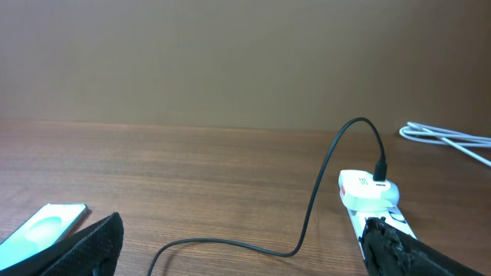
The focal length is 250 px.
the phone from gripper fingertips (cm) ... 36.9
